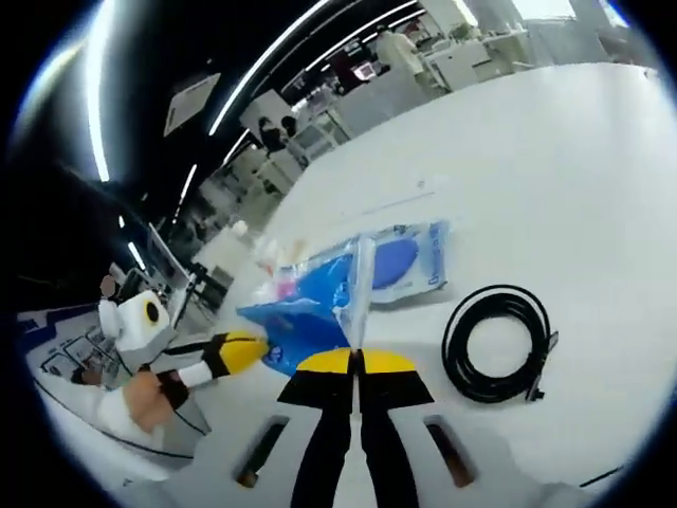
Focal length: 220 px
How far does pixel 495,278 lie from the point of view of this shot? Estimated at 207 millimetres.
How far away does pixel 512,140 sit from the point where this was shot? Roughly 307 millimetres.
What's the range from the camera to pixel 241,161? I'd estimate 4575 millimetres.
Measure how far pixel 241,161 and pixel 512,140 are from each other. About 5474 millimetres apart.
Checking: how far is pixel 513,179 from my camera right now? Somewhere near 263 millimetres.
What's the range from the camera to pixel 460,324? Estimated at 196 millimetres.
